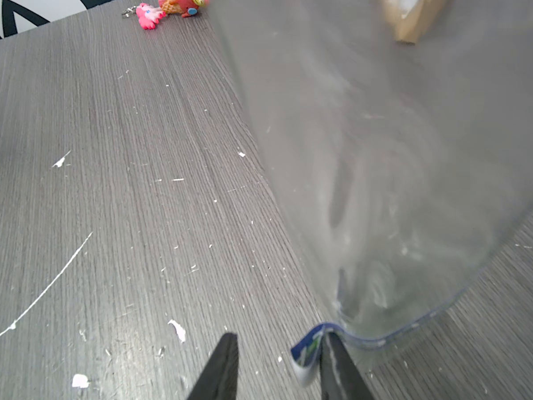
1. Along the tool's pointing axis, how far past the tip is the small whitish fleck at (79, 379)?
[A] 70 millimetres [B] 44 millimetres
B
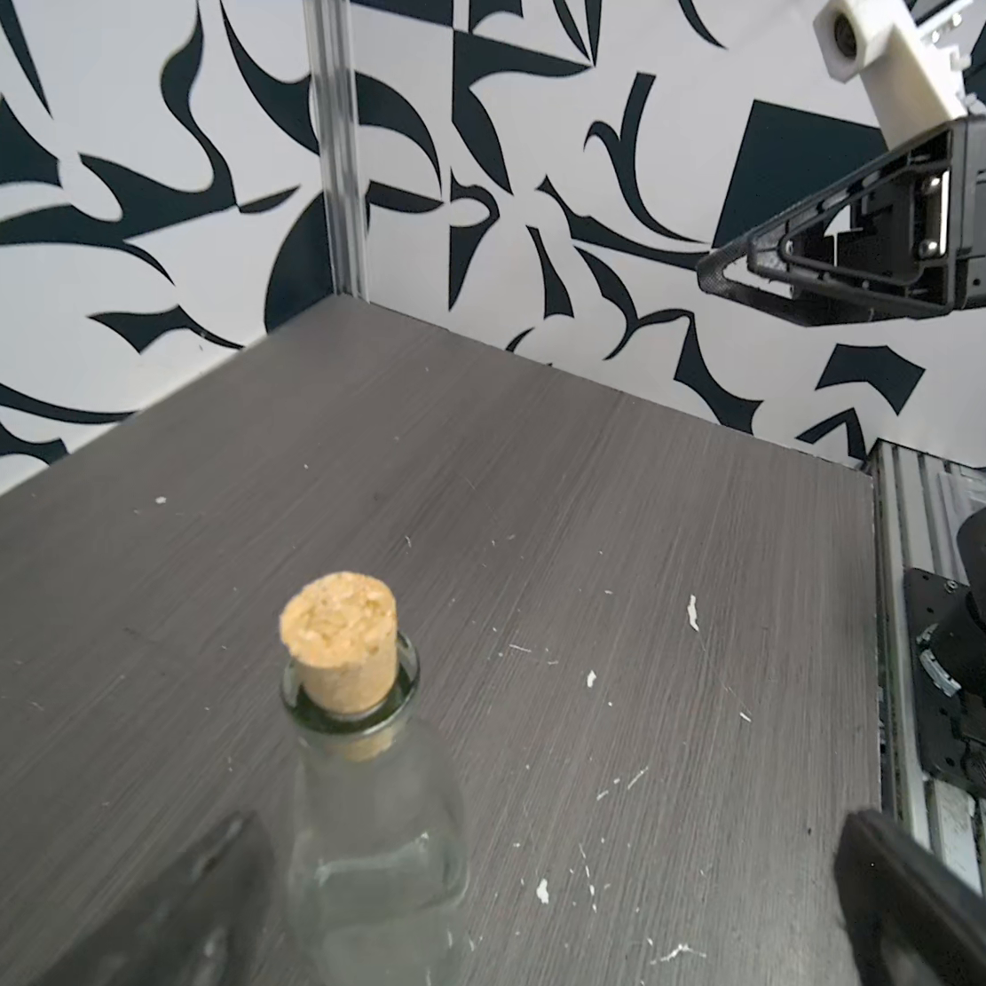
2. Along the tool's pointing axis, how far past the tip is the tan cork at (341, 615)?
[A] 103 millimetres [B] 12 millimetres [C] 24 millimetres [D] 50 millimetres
D
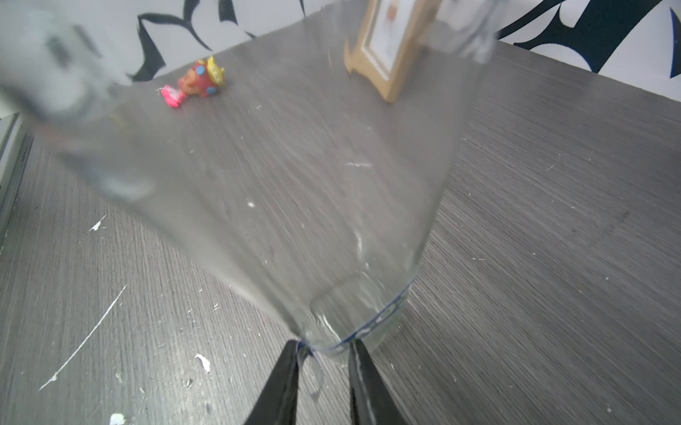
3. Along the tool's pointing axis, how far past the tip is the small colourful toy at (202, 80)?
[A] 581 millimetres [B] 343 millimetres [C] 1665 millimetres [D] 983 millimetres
B
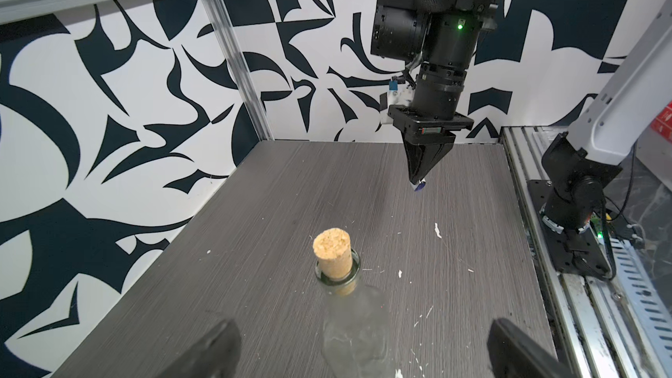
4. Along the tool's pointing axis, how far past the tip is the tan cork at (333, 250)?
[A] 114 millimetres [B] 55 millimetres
B
